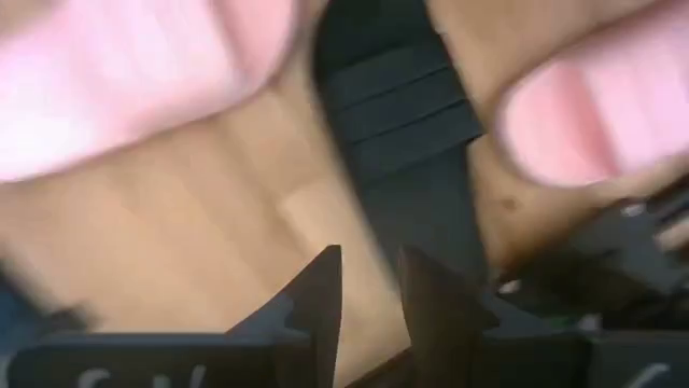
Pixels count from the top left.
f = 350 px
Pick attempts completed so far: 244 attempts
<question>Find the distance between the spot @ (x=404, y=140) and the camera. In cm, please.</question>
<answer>about 24.6 centimeters</answer>
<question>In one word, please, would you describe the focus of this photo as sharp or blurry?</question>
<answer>Blurry</answer>
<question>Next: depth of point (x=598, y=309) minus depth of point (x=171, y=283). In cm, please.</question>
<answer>about -5.2 centimeters</answer>
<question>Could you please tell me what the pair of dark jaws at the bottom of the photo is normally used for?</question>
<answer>They are used for gripping and picking up objects.</answer>
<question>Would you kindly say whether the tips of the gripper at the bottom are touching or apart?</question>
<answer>Slightly apart</answer>
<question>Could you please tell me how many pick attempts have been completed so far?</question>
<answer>244 attempts</answer>
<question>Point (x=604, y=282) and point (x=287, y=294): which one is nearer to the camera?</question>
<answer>point (x=287, y=294)</answer>
